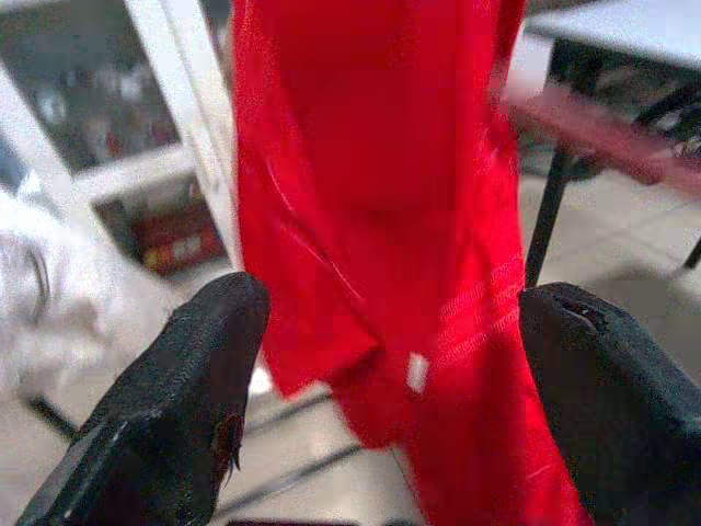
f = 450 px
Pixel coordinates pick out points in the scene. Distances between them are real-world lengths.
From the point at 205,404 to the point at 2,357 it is 18.5 inches.
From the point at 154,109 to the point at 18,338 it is 25.6 inches.
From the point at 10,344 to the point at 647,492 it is 19.9 inches.
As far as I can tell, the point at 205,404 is 2.6 inches from the camera.
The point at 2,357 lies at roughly 16.4 inches from the camera.
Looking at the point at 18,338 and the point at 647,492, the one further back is the point at 18,338.
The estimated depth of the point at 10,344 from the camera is 16.2 inches.
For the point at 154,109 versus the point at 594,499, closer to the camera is the point at 594,499.
